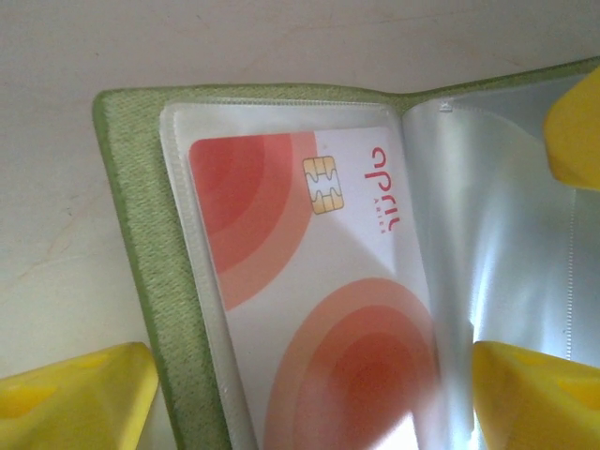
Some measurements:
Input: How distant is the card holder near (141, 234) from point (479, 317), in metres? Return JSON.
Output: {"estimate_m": 0.089}
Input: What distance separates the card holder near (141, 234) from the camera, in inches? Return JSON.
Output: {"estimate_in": 2.3}
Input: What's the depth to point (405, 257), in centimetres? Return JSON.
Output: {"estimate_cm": 9.1}
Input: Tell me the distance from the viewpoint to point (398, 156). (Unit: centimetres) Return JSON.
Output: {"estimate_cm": 9.6}
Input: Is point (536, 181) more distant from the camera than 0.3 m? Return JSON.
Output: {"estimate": false}
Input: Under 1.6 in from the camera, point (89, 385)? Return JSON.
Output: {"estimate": false}
